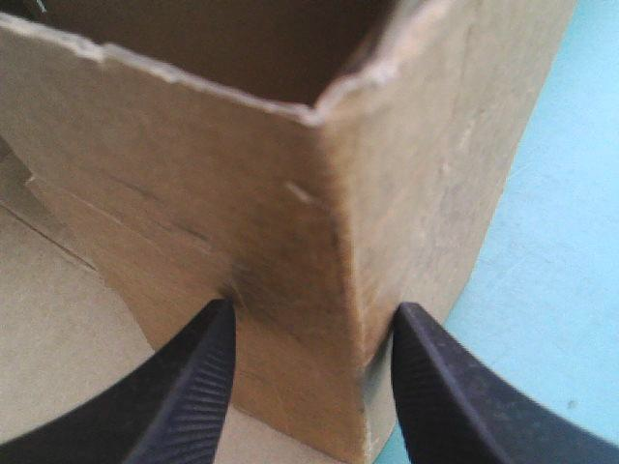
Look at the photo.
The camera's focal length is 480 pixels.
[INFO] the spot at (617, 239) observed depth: 23.7 cm
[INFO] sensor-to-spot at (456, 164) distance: 11.3 cm
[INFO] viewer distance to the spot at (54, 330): 24.0 cm
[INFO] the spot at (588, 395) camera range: 20.2 cm
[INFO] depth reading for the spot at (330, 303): 9.2 cm
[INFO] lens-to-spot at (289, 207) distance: 7.4 cm
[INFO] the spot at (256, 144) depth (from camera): 6.8 cm
